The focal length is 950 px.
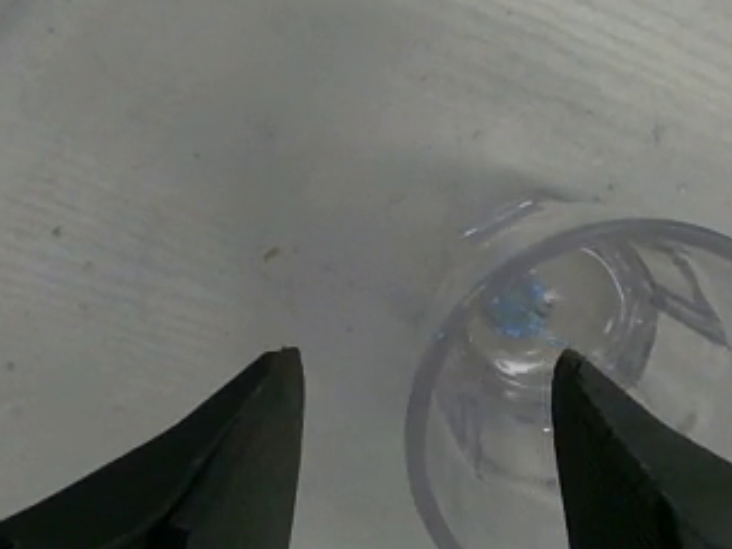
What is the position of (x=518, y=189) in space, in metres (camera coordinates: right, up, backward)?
(0.032, 0.018, -0.197)

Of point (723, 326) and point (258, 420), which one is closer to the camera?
point (258, 420)

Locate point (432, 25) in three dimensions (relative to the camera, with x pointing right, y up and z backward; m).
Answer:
(0.013, 0.050, -0.189)

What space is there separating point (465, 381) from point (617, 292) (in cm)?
3.8

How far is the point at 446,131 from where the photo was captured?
194mm

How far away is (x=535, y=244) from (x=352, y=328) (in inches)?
1.69

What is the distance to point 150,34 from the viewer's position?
189 millimetres

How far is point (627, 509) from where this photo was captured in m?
0.09

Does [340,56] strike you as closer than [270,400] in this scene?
No

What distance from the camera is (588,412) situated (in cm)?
11.4

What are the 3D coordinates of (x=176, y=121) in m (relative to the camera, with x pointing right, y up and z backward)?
(-0.038, 0.031, -0.193)

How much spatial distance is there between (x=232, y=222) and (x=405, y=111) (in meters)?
0.04

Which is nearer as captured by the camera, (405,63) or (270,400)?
(270,400)

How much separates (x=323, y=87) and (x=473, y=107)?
31 millimetres

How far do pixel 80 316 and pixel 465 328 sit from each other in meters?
0.08

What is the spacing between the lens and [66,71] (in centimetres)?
19.0

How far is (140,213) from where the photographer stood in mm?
198

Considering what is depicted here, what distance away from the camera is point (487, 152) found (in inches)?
7.69

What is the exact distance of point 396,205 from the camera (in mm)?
198

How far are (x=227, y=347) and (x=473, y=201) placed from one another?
0.06m

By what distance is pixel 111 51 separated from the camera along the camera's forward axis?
190 mm
